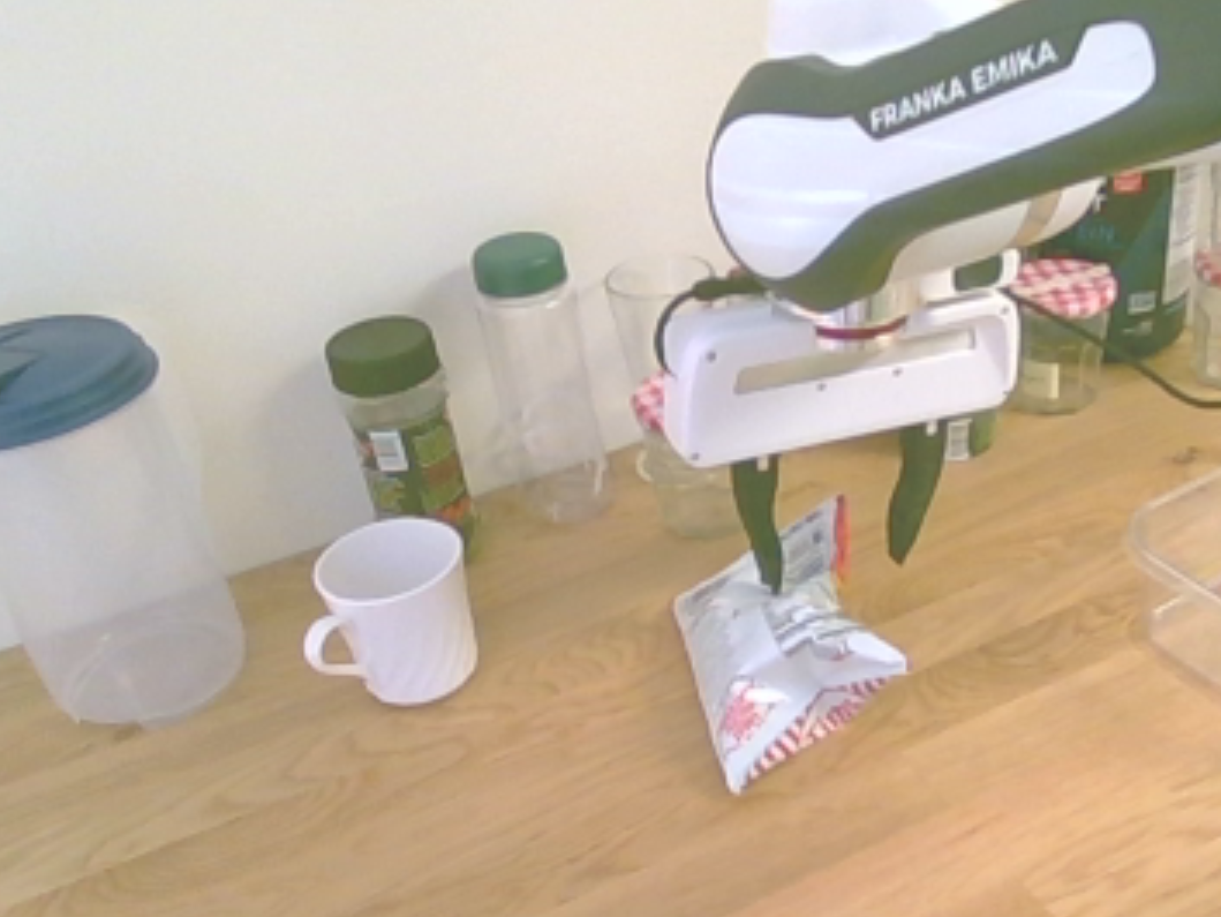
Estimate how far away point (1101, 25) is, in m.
0.415
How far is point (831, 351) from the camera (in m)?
0.709
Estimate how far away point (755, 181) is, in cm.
52.4
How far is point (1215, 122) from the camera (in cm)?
40.6
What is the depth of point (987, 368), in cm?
75.0
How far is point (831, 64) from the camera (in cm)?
52.4
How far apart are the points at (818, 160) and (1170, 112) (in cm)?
14.1
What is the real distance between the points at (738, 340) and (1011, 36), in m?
0.269
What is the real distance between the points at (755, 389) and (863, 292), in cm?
17.0
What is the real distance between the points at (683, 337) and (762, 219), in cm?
16.2
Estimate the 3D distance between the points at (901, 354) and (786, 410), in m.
0.069
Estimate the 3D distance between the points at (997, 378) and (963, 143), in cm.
30.1
